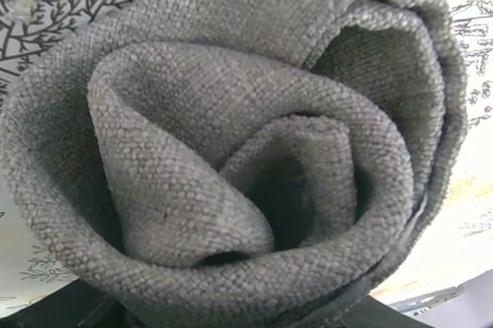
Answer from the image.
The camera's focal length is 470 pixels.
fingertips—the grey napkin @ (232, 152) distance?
About 7.9 cm from the grey napkin.
